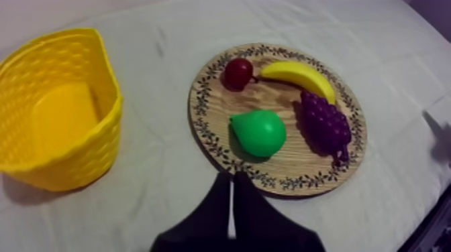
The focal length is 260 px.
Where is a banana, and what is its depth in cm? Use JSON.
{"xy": [293, 72], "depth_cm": 45.4}
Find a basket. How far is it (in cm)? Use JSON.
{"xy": [62, 96], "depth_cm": 39.4}
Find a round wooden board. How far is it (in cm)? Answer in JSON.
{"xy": [298, 174], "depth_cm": 37.2}
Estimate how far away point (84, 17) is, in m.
0.528
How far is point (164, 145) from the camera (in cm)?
37.9
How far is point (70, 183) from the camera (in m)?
0.288
